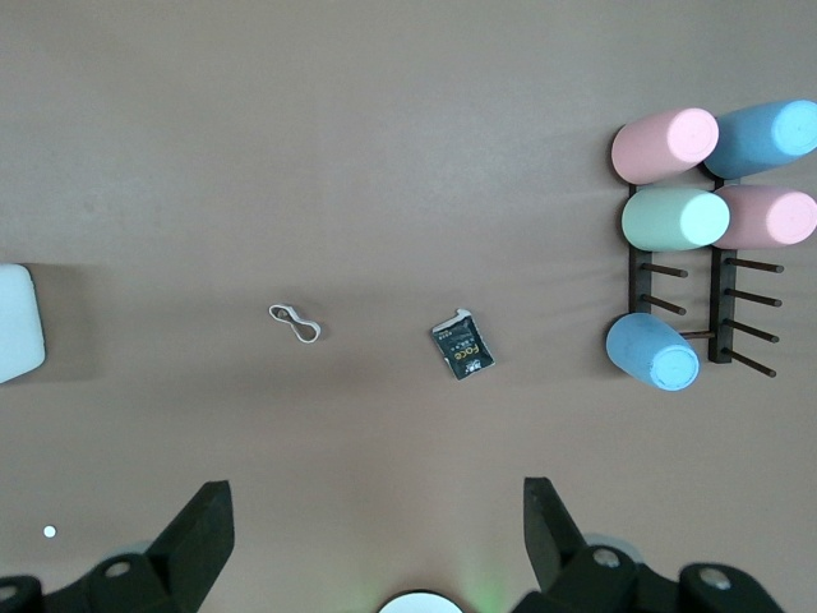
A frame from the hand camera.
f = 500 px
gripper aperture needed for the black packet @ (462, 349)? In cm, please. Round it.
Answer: 5 cm
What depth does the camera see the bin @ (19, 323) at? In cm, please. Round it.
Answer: 60 cm
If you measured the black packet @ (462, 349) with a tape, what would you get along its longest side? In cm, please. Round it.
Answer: 8 cm
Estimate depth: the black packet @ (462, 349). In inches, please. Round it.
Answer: 25 in
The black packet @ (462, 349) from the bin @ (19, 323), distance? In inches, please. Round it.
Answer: 22 in
